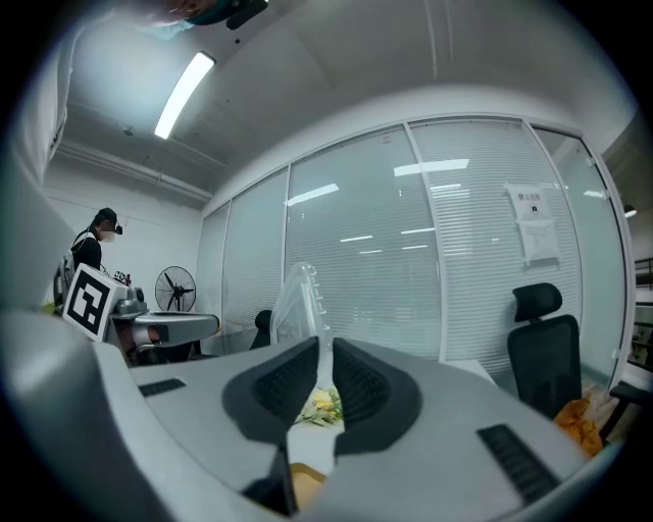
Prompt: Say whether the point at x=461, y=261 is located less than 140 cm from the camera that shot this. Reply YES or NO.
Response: YES

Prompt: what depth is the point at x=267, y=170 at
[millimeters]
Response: 1551 mm

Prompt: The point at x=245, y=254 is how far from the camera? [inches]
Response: 59.1 in

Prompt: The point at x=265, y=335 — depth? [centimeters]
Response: 103.9 cm

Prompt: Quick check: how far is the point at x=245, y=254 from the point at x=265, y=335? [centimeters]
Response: 88.5 cm

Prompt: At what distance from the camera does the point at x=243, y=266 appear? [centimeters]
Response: 149.4 cm

